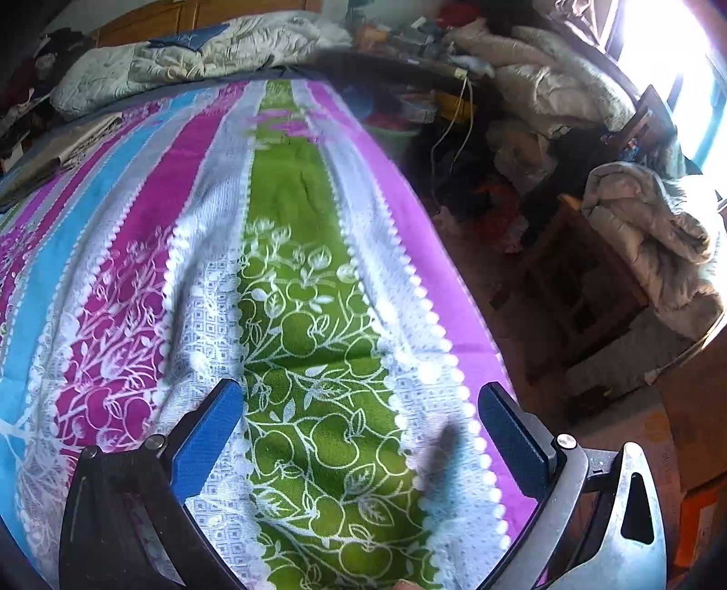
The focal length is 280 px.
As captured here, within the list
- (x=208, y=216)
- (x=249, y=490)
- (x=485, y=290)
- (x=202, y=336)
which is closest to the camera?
(x=249, y=490)

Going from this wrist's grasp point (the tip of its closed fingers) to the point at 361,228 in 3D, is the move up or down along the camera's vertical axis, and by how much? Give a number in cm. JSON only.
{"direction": "up", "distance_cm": 8.3}

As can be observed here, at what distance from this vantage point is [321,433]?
10.4 centimetres

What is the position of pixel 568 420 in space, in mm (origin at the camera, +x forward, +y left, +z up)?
(648, -658, -390)

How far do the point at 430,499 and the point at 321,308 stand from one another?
0.343 ft

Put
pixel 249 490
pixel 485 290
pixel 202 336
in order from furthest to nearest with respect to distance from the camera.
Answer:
1. pixel 485 290
2. pixel 202 336
3. pixel 249 490

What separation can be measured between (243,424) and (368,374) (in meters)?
0.060

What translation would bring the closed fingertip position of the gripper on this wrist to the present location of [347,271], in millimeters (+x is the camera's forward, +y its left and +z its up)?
(28, 9, 51)

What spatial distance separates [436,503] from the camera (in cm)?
9.2

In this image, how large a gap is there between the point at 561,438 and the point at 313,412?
0.094m

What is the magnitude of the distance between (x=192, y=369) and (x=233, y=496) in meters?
0.057

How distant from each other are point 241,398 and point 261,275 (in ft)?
0.220

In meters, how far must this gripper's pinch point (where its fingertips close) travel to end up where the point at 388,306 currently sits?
0.040

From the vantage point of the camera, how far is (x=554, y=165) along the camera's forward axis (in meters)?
0.608

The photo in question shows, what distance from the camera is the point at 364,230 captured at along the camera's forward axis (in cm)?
18.4

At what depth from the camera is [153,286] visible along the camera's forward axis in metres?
0.128

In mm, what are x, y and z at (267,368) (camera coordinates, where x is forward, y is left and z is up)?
(117, 42, -31)

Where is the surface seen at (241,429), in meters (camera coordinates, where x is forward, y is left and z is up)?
(0.099, 0.050, -0.054)

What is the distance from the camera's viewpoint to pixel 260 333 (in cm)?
12.4

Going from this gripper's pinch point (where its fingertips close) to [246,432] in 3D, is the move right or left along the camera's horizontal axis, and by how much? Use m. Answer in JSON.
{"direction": "left", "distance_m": 0.049}

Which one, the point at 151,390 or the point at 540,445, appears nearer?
the point at 540,445

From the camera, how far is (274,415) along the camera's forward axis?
105 mm

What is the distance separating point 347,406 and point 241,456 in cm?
5.1

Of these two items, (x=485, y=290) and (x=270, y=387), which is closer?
(x=270, y=387)

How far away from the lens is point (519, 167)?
0.739 meters

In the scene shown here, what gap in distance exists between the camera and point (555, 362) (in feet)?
2.123

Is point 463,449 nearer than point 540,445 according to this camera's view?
No
